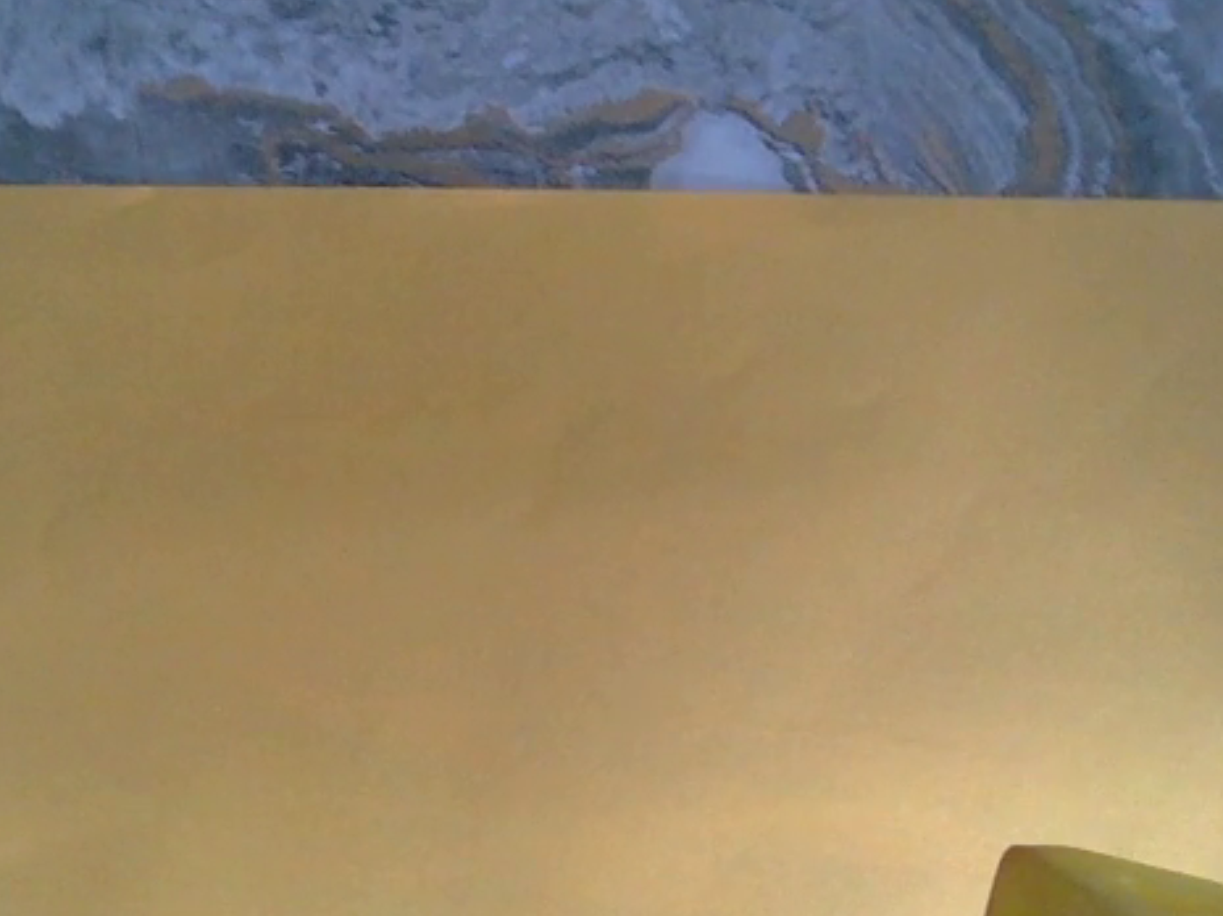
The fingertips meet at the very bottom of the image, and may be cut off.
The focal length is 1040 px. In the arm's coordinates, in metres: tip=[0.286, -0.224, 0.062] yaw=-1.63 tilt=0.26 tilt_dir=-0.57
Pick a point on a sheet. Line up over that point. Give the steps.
Sheet: pixel (585, 654)
Where the gripper would land: (434, 706)
Error right in the image ≈ 0.020 m
Error up in the image ≈ 0.006 m
Image right, in the arm's axes = (cos(yaw), sin(yaw)) = (cos(-1.63), sin(-1.63)) = (-0.059, -0.998)
Image up, in the arm's axes = (-sin(yaw), cos(yaw)) = (0.998, -0.059)
Move = error right × image right + error up × image up = 0.020 × (-0.059, -0.998) + 0.006 × (0.998, -0.059) = (0.005, -0.020) m
Target = tip + move = (0.286, -0.224) + (0.005, -0.020) = (0.291, -0.244) m
Length of the move = √(0.005² + (-0.020)²) = 0.021 m
Lined up before the move (within 0.02 m)? 0.021 ≥ 0.02, so no
